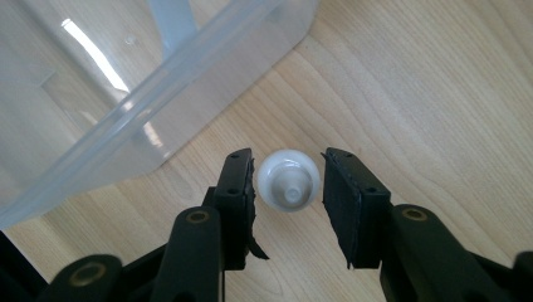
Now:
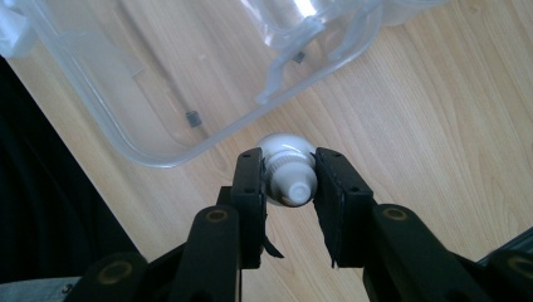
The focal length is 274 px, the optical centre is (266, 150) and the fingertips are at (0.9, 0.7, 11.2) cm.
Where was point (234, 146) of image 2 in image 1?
[198, 160]
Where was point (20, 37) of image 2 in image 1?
out of view
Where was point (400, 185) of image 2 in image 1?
[467, 179]
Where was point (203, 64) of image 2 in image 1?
[133, 49]
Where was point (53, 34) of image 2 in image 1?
out of view
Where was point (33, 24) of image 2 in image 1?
out of view
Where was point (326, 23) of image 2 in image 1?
out of view
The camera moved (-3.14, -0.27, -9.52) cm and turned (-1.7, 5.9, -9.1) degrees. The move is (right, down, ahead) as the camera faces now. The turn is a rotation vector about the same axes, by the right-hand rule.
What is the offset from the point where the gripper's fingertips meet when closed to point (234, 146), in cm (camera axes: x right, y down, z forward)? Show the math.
Match in image 1: (198, 160)
Lens distortion: small
Corrected for the turn = (198, 160) rotated by (1.7, -5.9, 9.1) degrees = (167, 139)
Parallax in x = 167 - 234 = -67 px
Pixels from centre = 167 - 266 = -99 px
Depth = (focal length · move right - pixels from centre · move ahead) / parallax = (274 · (-3.14) - (-99) · (-9.52)) / (-67) = (-860.36 - 942.48) / (-67) = -1802.84 / (-67) = 26.9 cm
Right of the camera = (x - centre x) · depth / focal length = (234 - 266) · 26.9 / 274 = -3.1 cm
Down from the camera = (y - centre y) · depth / focal length = (146 - 150) · 26.9 / 274 = -0.4 cm
From the fingertips = (right, down, depth) - fingertips = (-3.1, -0.4, 26.9) - (0.9, 0.7, 11.2) = (-4.0, -1.1, 15.7) cm
Would closing now pinch that exact spot? no
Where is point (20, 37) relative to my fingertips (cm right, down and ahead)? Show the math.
Match in image 1: out of view, so can't triangulate
Depth by eye ≈ 18.1 cm
Right of the camera = (x - centre x) · depth / focal length = (20 - 266) · 18.1 / 274 = -16.3 cm
Down from the camera = (y - centre y) · depth / focal length = (37 - 150) · 18.1 / 274 = -7.5 cm
From the fingertips = (right, down, depth) - fingertips = (-16.3, -7.5, 18.1) - (0.9, 0.7, 11.2) = (-17.2, -8.2, 6.9) cm
Would closing now pinch that exact spot? no
